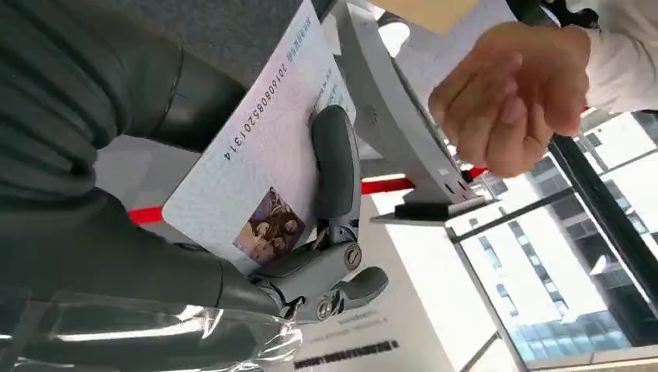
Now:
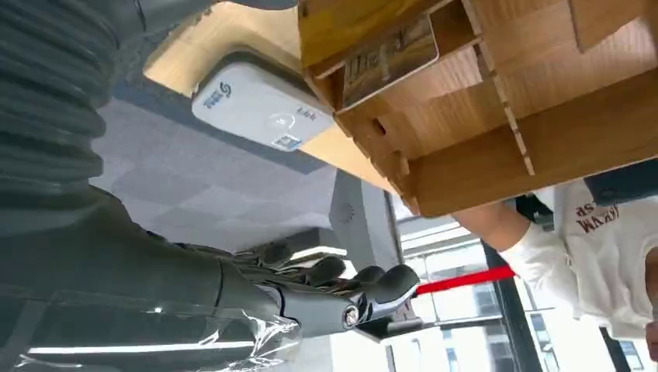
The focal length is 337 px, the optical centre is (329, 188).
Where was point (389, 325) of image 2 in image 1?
[450, 208]
